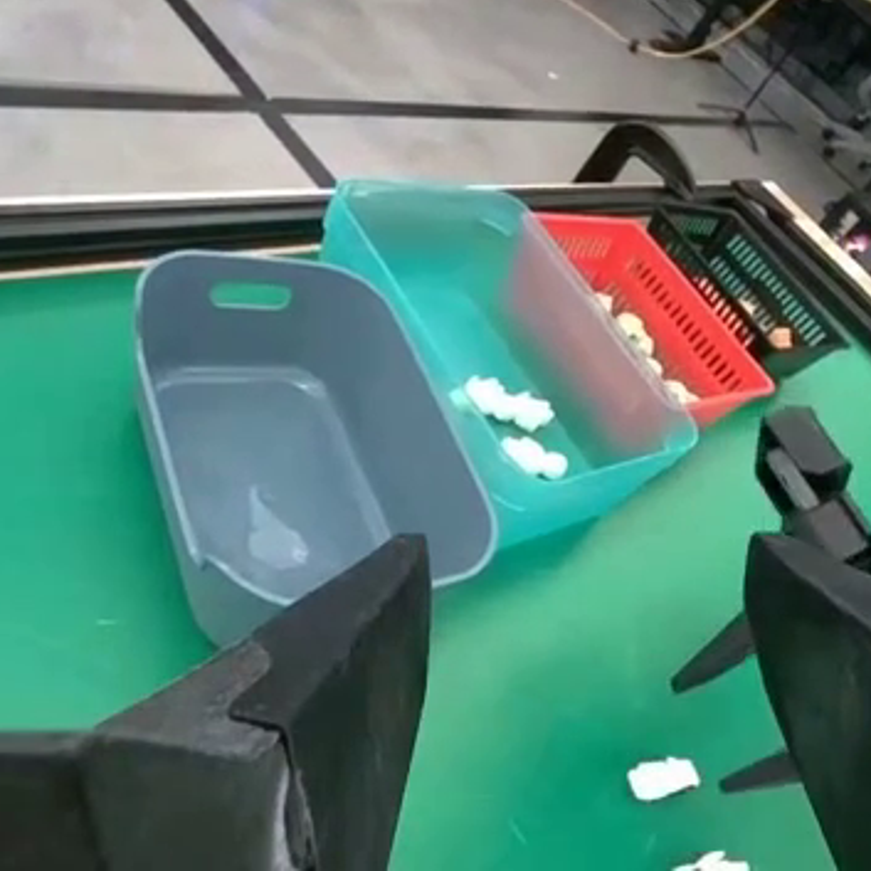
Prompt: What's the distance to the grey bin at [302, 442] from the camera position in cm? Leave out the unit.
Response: 34.7

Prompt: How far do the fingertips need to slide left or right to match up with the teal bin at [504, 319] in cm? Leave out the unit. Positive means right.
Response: -1.9

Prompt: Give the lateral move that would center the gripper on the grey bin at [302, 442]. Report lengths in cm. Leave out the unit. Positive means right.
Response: -10.4

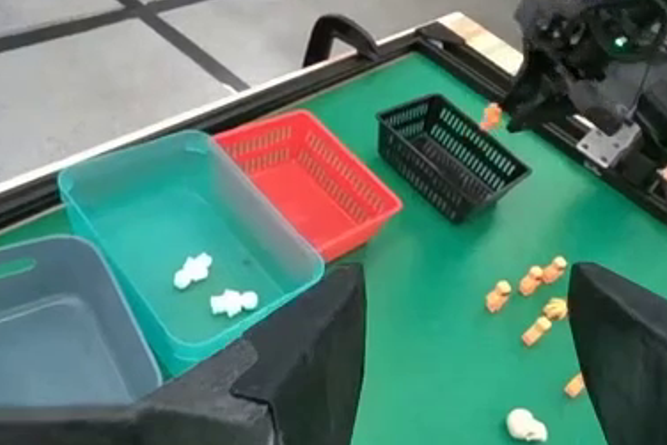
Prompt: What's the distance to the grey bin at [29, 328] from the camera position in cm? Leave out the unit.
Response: 40.0

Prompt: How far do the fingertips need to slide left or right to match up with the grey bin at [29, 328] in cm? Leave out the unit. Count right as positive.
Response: -28.2

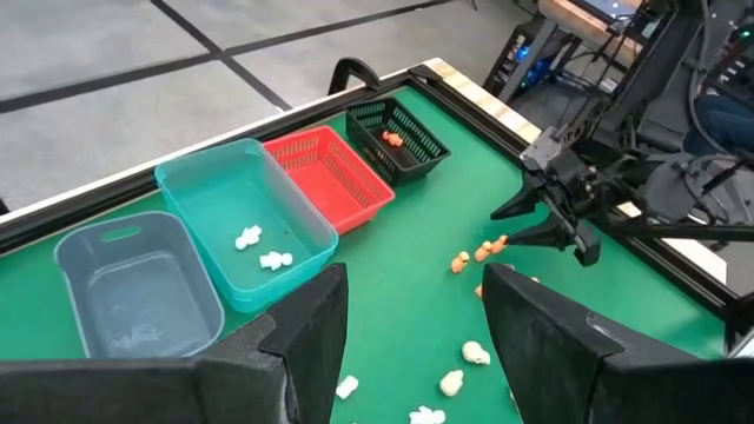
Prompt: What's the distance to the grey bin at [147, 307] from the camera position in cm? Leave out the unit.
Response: 37.3

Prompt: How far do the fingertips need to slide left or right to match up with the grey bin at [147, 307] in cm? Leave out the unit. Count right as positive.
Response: -24.0

